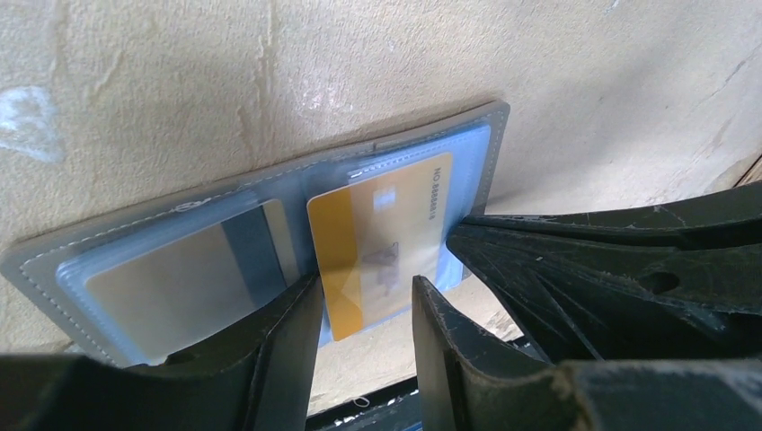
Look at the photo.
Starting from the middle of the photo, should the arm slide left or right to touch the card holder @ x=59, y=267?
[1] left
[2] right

1

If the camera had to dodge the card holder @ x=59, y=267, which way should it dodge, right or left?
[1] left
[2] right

2

